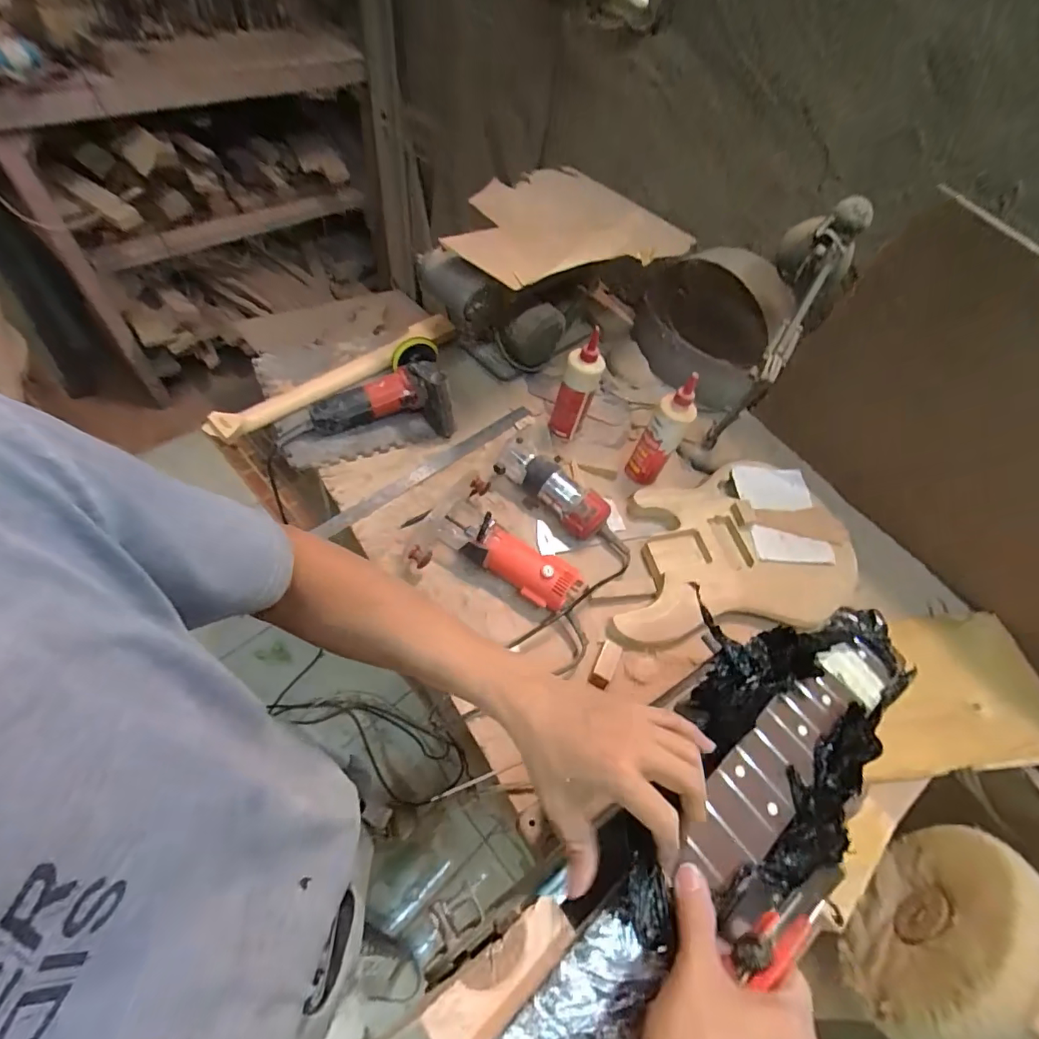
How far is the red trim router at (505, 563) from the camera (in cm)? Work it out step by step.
Edge pixels: (447, 518), (575, 599)
Actual size ≈ 23.9 cm
Size in pixels = √((575 − 447)² + (599 − 518)²) = 151 px
Focal length ≈ 490 px
Distance from the camera = focal length × actual size / size in pixels = 490 × 23.9 / 151 = 77.6 cm
